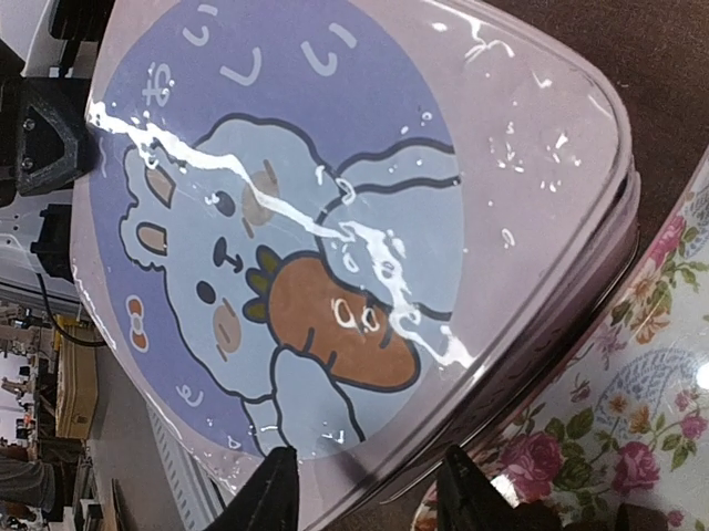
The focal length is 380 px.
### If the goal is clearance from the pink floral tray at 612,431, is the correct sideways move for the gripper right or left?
Left

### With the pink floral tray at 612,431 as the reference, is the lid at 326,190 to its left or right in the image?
Left

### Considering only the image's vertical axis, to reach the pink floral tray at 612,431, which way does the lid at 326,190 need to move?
Down

